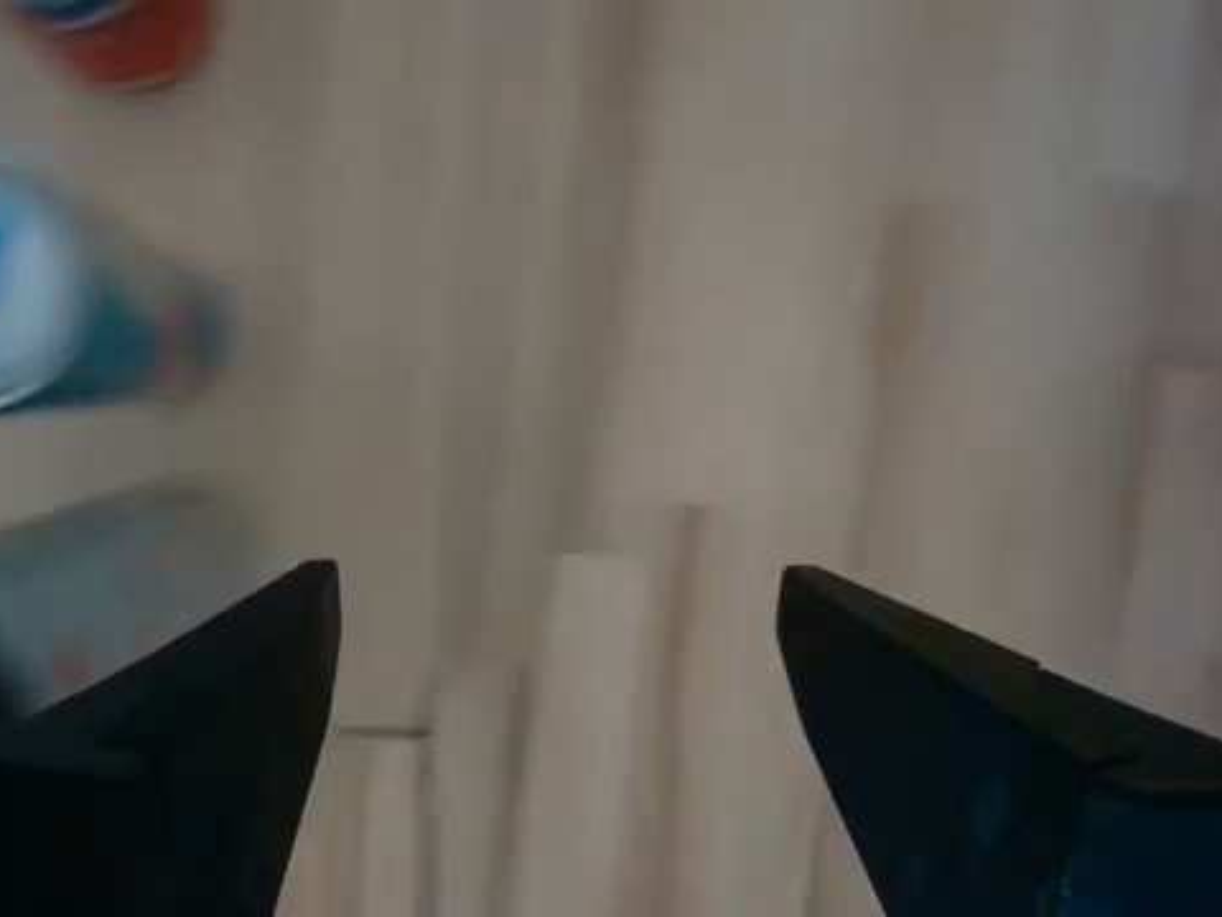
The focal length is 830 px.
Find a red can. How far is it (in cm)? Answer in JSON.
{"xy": [131, 42], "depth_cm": 24.4}
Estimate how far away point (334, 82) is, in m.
0.283
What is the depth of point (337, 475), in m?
0.295
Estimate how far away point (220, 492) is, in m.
0.291
